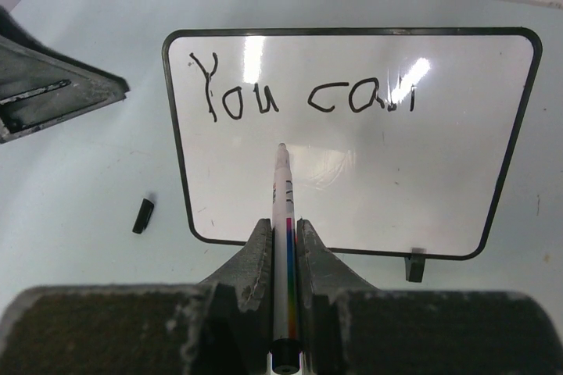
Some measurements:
Q1. In the direction the gripper is pointing, how far off is the whiteboard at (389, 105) (centimetres)?
A1. 14.7 cm.

Q2. How much do the fingers need to go left or right to get in line with the whiteboard (centimetres)?
A2. Right: 8.4 cm.

Q3. Is the marker at a distance of less than 10 cm from the tips of the gripper fingers?
A3. Yep.

